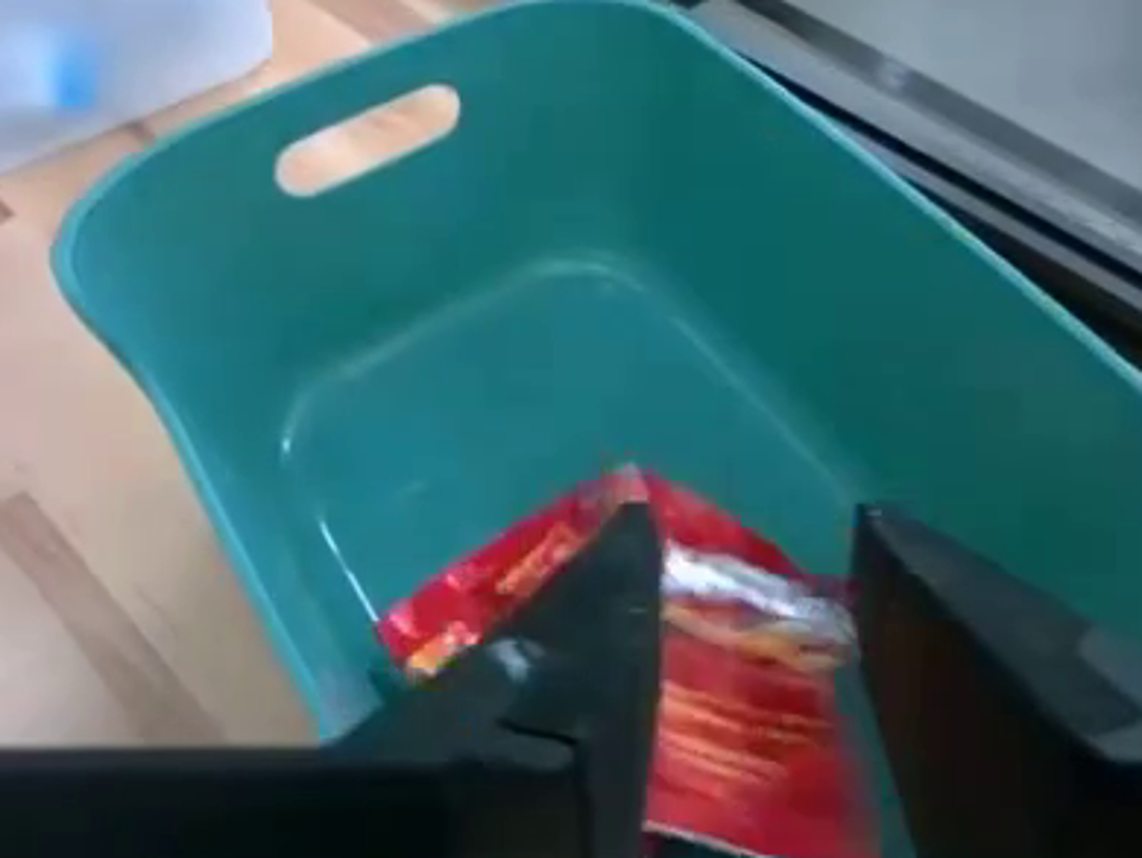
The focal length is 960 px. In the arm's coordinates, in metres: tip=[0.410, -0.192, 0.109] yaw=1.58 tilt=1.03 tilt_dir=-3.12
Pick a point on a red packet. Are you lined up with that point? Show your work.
Red packet: at (754, 710)
Spot straight below the gripper: (755, 783)
Error right in the image: about 0.000 m
Error up in the image: about 0.013 m
Image right, in the arm's axes = (cos(yaw), sin(yaw)) = (cos(1.58), sin(1.58)) = (-0.009, 1.000)
Image up, in the arm's axes = (-sin(yaw), cos(yaw)) = (-1.000, -0.009)
Move = error right * image right + error up * image up = 0.000 * (-0.009, 1.000) + 0.013 * (-1.000, -0.009) = (-0.013, 0.000) m
New position = tip + move = (0.410, -0.192) + (-0.013, 0.000) = (0.397, -0.192) m
Length of the move = sqrt((-0.013)^2 + 0.000^2) = 0.013 m
Lined up (within 0.02 m)? 0.013 < 0.02, so yes
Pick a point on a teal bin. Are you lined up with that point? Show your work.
Teal bin: at (988, 429)
Spot straight below the gripper: (755, 783)
Error right in the image: about 0.050 m
Error up in the image: about 0.065 m
Image right, in the arm's axes = (cos(yaw), sin(yaw)) = (cos(1.58), sin(1.58)) = (-0.009, 1.000)
Image up, in the arm's axes = (-sin(yaw), cos(yaw)) = (-1.000, -0.009)
Move = error right * image right + error up * image up = 0.050 * (-0.009, 1.000) + 0.065 * (-1.000, -0.009) = (-0.065, 0.049) m
New position = tip + move = (0.410, -0.192) + (-0.065, 0.049) = (0.345, -0.143) m
Length of the move = sqrt((-0.065)^2 + 0.049^2) = 0.081 m
Lined up (within 0.02 m)? 0.081 >= 0.02, so no
